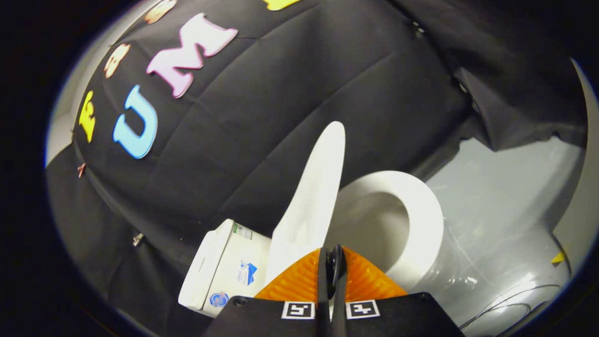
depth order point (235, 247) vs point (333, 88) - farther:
point (333, 88)
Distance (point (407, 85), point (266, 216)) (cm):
85.6
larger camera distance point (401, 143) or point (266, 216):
point (266, 216)
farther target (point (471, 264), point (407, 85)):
point (407, 85)
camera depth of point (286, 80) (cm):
58.0
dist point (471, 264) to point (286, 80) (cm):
89.0
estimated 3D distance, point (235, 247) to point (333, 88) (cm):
62.7
